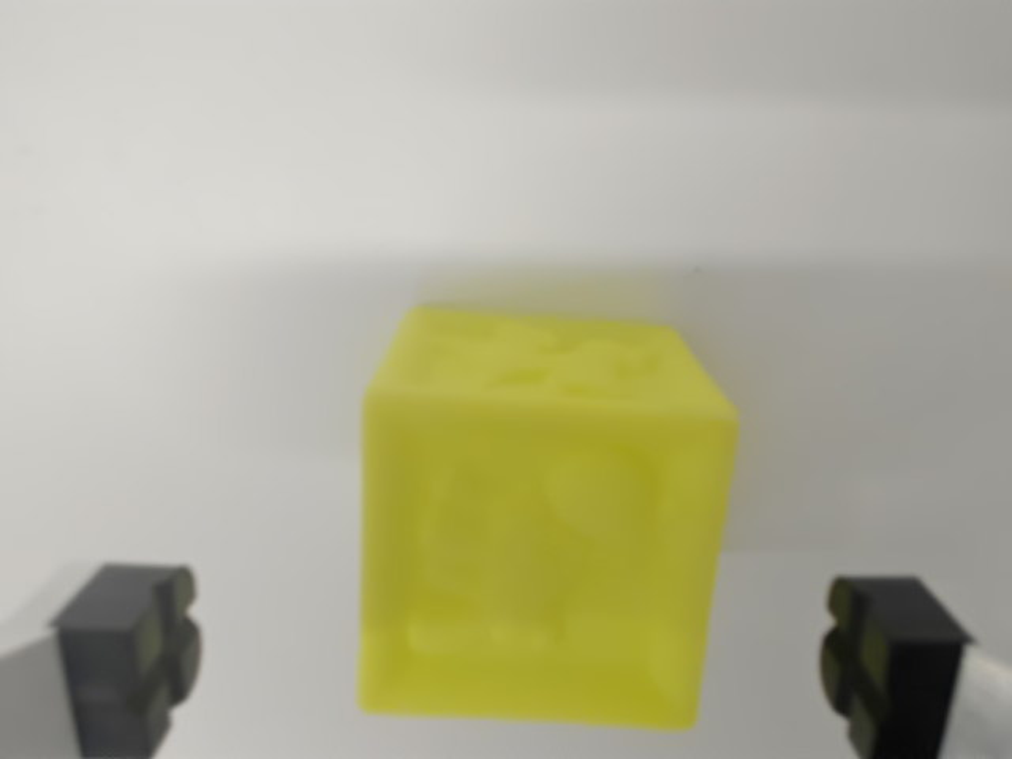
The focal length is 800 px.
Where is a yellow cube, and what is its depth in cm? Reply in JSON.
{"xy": [549, 454], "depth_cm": 11.9}
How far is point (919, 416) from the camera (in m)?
0.17
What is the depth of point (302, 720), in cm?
18.9
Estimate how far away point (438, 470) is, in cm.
11.9
